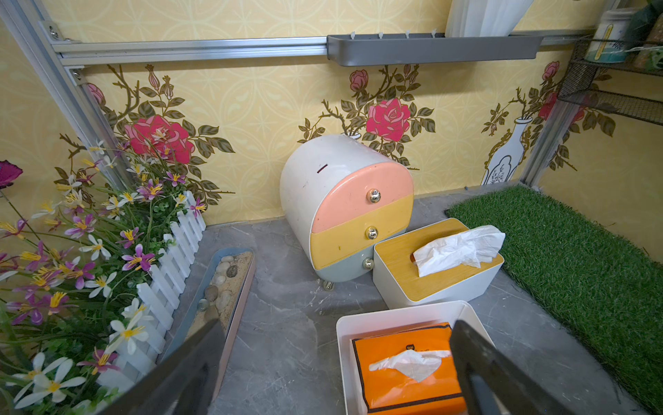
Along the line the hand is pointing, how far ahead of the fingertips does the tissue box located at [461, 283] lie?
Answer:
Approximately 22.6 cm.
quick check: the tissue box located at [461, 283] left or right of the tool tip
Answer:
I'm going with right.
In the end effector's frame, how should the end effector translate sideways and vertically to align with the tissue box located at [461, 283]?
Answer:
Move 21.5 cm right and 20.2 cm down.
